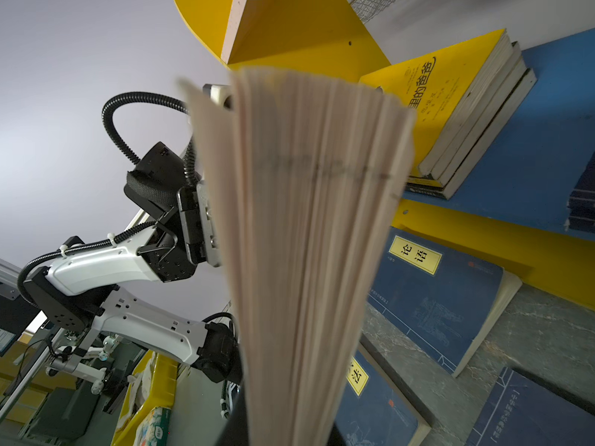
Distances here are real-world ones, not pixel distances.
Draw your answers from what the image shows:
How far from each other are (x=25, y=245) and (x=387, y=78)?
931 millimetres

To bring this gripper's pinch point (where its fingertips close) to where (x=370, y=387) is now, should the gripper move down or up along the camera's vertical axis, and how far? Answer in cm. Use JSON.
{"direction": "down", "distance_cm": 15.8}

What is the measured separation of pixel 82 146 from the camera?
60.2 cm

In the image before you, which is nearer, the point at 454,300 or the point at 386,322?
the point at 454,300

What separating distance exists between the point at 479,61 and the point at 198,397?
838 millimetres

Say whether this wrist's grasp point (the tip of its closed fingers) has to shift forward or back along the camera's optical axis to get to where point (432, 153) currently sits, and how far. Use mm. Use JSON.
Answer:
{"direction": "forward", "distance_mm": 146}

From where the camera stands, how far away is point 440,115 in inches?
9.80

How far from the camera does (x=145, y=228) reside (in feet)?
0.923

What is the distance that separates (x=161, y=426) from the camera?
2.186 feet

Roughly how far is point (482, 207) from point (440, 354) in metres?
0.183

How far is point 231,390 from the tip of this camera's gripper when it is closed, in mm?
583

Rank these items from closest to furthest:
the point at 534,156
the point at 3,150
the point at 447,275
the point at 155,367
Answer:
the point at 534,156 → the point at 447,275 → the point at 3,150 → the point at 155,367

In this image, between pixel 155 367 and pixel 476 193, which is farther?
pixel 155 367

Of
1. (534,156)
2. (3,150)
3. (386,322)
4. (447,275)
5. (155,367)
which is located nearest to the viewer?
(534,156)

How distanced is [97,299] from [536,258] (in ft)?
2.023

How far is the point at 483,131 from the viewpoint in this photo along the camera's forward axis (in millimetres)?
264

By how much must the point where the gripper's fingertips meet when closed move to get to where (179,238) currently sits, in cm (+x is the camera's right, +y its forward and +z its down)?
(-12.1, 16.6, -3.3)

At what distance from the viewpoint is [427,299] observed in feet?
1.204

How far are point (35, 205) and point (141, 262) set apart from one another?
0.597 m

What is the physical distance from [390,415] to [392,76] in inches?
15.72

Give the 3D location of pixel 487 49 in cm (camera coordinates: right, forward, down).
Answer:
(17.1, 24.0, -14.7)

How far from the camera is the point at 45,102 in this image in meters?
0.556

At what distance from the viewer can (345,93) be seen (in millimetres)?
58

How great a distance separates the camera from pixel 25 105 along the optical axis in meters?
0.544

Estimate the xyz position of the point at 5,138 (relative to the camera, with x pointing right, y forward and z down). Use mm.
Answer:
(-718, 546, -192)

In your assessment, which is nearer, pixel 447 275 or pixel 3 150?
pixel 447 275

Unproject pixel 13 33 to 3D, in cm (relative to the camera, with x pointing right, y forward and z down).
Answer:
(-65.3, 50.7, -40.6)
